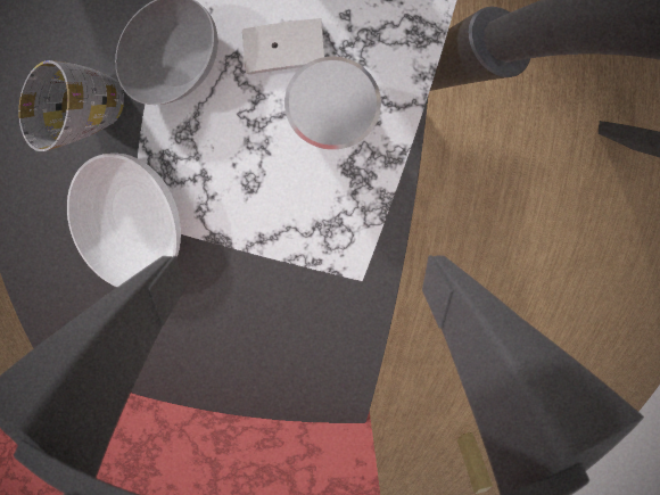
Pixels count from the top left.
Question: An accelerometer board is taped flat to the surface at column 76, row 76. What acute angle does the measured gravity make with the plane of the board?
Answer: 3 degrees

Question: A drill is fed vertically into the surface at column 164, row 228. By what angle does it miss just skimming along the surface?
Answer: 67 degrees

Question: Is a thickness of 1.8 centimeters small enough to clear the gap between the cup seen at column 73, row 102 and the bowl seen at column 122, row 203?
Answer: Yes

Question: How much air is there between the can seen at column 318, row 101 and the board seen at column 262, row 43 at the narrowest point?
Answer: 1.2 centimeters

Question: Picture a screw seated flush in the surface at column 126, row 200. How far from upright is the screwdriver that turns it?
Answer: 0 degrees

